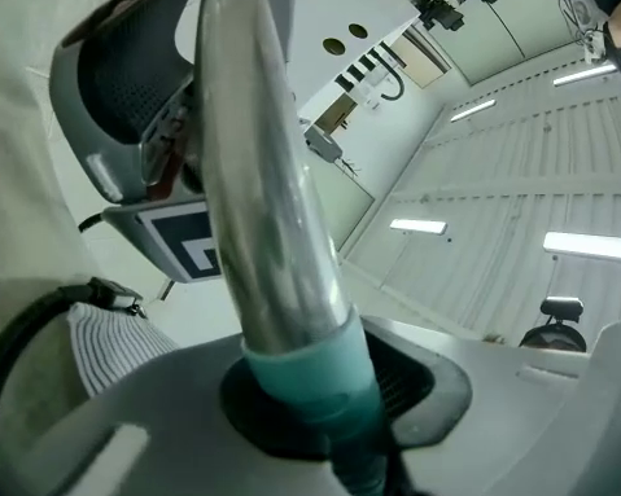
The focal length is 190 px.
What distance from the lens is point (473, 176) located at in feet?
8.17

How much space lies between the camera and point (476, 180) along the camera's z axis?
2417 millimetres

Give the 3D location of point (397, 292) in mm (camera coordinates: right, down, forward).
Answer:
(1348, 726, 2888)

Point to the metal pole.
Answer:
(267, 153)

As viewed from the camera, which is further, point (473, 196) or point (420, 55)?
point (420, 55)

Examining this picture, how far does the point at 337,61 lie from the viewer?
629 mm

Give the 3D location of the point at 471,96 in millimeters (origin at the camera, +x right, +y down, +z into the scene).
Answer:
(4264, -4056, 3235)

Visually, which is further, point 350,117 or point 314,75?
point 350,117

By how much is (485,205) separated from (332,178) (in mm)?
2980

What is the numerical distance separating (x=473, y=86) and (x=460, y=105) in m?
1.03

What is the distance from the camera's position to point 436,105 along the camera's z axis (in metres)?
3.86

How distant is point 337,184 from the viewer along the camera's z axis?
409.1 cm

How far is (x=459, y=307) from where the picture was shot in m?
1.96

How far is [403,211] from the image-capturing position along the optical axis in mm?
3706

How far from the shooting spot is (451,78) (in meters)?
3.25

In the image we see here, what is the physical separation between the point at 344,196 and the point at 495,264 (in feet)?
10.42

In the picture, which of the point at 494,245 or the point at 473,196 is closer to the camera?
the point at 494,245

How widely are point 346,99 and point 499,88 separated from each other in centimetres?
395.3
